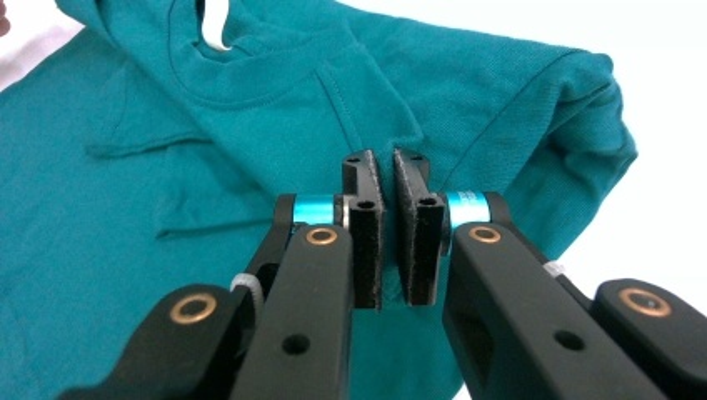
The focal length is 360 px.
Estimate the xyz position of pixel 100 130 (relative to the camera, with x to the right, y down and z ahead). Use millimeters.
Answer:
(-156, -43, 223)

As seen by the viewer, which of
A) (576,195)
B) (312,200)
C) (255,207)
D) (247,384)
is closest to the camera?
(247,384)

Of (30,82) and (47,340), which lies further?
(30,82)

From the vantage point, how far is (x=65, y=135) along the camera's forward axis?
0.232 meters

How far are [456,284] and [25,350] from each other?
20.1 centimetres

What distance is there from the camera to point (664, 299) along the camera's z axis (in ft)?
0.200

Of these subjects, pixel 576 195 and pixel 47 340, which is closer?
pixel 576 195

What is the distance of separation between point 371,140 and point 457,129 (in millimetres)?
34

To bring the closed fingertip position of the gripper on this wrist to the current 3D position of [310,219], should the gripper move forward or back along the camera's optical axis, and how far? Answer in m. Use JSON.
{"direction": "back", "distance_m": 0.019}

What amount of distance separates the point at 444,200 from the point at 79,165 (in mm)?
226

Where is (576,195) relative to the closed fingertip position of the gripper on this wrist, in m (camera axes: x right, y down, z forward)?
(0.065, -0.008, 0.008)

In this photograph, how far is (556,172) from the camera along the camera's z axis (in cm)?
12.7

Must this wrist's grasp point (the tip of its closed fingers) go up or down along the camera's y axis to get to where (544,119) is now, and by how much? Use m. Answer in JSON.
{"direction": "up", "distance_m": 0.032}

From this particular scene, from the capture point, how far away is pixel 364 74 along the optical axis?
160 mm

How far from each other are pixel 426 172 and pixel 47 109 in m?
0.279

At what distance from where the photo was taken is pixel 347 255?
6.9 cm

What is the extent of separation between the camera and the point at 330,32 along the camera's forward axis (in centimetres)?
17.5

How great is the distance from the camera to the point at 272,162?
15.7 cm

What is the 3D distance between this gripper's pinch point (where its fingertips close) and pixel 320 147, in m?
0.055

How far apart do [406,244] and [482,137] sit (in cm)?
5.4

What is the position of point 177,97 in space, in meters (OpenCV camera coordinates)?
(-0.093, -0.054, 0.191)

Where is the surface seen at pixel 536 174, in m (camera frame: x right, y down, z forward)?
(0.065, -0.009, 0.129)

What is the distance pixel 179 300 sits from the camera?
60 millimetres

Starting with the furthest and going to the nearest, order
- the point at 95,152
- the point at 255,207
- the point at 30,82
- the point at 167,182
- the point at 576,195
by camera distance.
the point at 30,82
the point at 95,152
the point at 167,182
the point at 255,207
the point at 576,195

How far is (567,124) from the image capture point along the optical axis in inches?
4.79

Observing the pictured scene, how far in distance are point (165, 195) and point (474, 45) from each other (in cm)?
15.8

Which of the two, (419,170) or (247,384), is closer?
(247,384)
